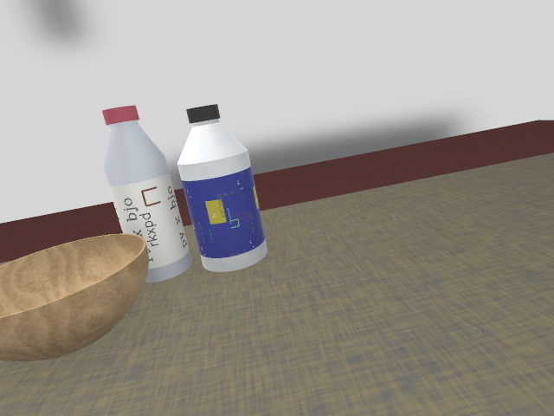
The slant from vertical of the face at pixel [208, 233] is 0°.
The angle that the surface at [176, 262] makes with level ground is 89°.
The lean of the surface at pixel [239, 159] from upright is 0°.
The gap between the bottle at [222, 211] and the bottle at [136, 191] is 1.2 centimetres.
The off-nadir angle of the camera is 74°.
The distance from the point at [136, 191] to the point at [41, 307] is 13.3 centimetres.
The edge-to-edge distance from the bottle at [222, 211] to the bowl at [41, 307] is 5.1 centimetres.
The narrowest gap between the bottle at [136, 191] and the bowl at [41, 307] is 0.5 centimetres.
